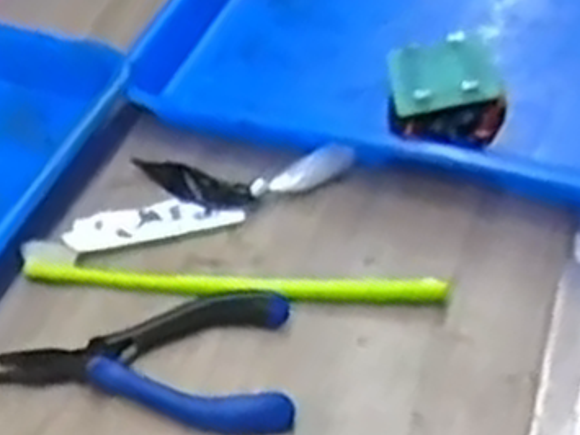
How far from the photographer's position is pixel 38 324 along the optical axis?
53.9cm

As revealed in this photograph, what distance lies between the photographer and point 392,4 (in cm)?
71.6

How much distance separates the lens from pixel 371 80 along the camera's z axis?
2.165ft

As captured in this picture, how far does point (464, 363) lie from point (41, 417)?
0.178 meters

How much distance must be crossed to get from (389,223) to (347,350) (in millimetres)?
85

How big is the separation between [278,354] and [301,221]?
0.084 m

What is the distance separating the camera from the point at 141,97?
24.50 inches

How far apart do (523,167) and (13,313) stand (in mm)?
236

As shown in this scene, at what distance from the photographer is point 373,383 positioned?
20.15 inches

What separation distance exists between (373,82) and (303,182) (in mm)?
97

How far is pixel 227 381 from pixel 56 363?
0.075 meters

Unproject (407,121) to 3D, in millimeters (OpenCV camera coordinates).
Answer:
(53, -44, 577)

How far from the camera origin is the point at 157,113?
62.3cm

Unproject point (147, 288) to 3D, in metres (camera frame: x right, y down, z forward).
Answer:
(-0.065, 0.032, 0.549)

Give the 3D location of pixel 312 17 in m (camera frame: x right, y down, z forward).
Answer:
(0.012, -0.115, 0.713)

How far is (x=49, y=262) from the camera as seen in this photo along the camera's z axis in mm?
554

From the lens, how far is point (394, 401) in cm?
50.3

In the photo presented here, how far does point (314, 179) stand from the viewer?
1.956 ft
